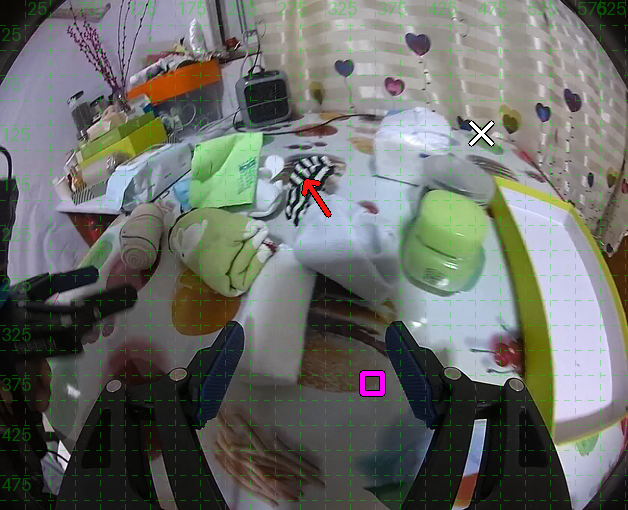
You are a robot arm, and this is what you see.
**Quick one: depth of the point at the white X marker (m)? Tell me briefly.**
Maybe 0.415 m.

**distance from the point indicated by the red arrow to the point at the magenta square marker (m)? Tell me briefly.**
Approximately 0.173 m.

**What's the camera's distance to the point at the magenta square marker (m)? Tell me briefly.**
Roughly 0.128 m.

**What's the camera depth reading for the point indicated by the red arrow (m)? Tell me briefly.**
0.211 m.

